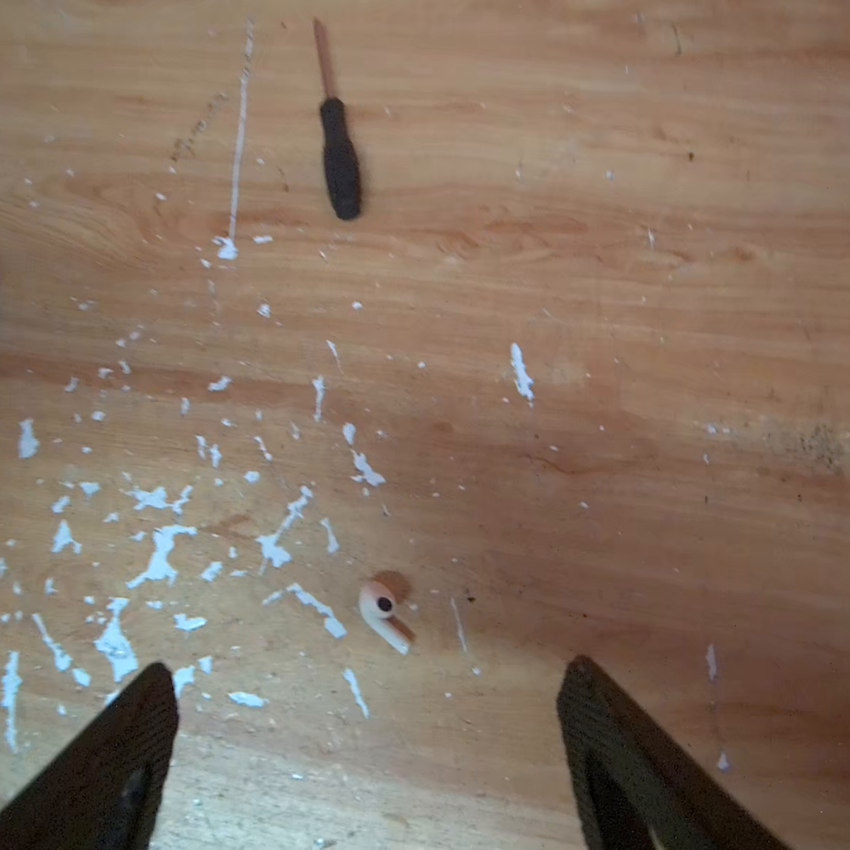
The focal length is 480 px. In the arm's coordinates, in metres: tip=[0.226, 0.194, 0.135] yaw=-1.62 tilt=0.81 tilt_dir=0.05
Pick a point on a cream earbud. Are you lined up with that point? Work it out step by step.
Cream earbud: at (375, 597)
Going straight down, the gripper lands at: (395, 632)
Gap right in the picture ≈ -0.008 m
Gap up in the picture ≈ 0.013 m
Picture right, in the arm's axes = (cos(yaw), sin(yaw)) = (cos(-1.62), sin(-1.62)) = (-0.049, -0.999)
Picture up, in the arm's axes = (-sin(yaw), cos(yaw)) = (0.999, -0.049)
Move = gap right · picture right + gap up · picture up = -0.008 · (-0.049, -0.999) + 0.013 · (0.999, -0.049) = (0.013, 0.007) m
Goal = tip + move = (0.226, 0.194) + (0.013, 0.007) = (0.239, 0.201) m
Distance to move = √(0.013² + 0.007²) = 0.015 m
Lined up (within 0.02 m)? 0.015 < 0.02, so yes
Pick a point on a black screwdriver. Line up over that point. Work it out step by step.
Black screwdriver: at (338, 154)
Going straight down, the gripper lands at: (395, 632)
Gap right in the picture ≈ -0.026 m
Gap up in the picture ≈ 0.235 m
Picture right, in the arm's axes = (cos(yaw), sin(yaw)) = (cos(-1.62), sin(-1.62)) = (-0.049, -0.999)
Picture up, in the arm's axes = (-sin(yaw), cos(yaw)) = (0.999, -0.049)
Move = gap right · picture right + gap up · picture up = -0.026 · (-0.049, -0.999) + 0.235 · (0.999, -0.049) = (0.236, 0.014) m
Goal = tip + move = (0.226, 0.194) + (0.236, 0.014) = (0.462, 0.208) m
Distance to move = √(0.236² + 0.014²) = 0.236 m
Already lined up (within 0.02 m)? 0.236 ≥ 0.02, so no
